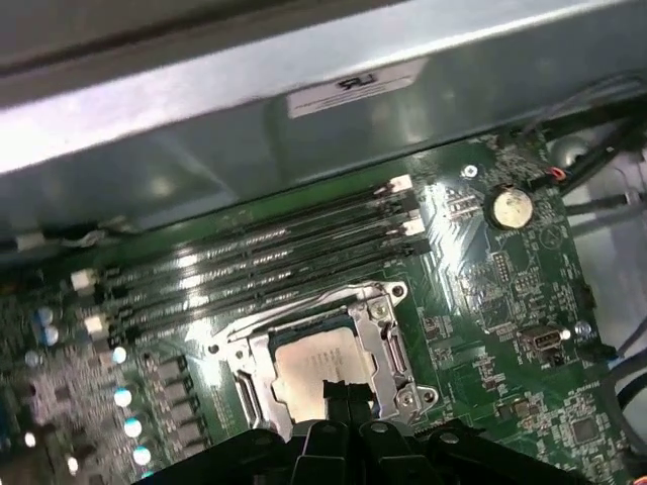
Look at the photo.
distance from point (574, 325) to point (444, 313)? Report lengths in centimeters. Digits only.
7.1
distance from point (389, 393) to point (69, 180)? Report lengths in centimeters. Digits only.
16.1
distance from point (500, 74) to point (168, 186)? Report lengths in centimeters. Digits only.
10.8
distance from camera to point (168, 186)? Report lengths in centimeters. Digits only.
13.3
